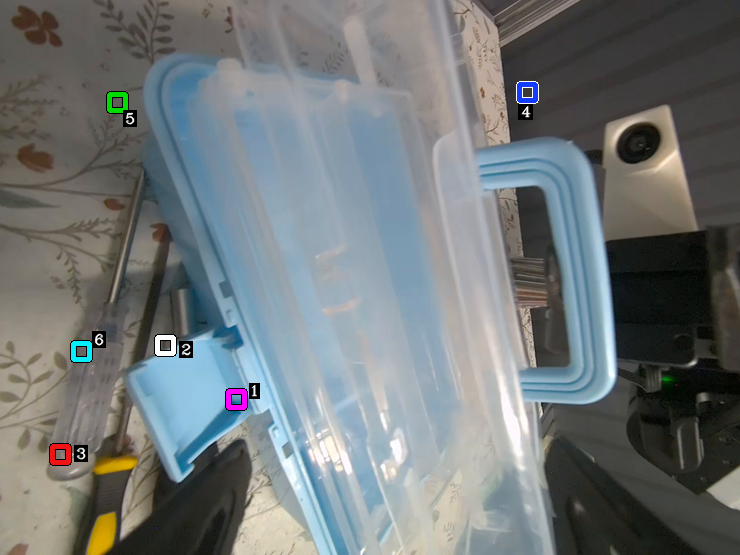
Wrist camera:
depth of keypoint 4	59.9 cm.
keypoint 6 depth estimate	16.9 cm.
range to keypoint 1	17.0 cm.
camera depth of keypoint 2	19.1 cm.
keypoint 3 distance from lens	16.2 cm.
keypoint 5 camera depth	18.4 cm.
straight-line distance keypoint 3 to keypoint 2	5.9 cm.
